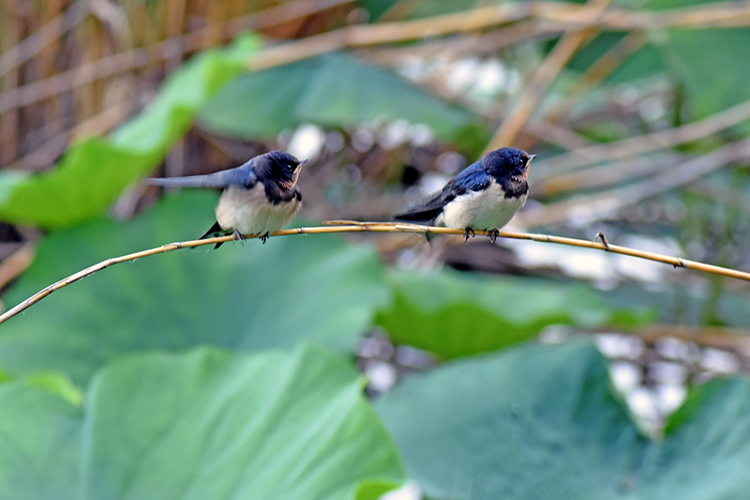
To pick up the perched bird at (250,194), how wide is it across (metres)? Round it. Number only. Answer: 0.07
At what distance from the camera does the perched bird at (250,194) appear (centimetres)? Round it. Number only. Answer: 99
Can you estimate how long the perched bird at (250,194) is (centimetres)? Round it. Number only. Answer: 15
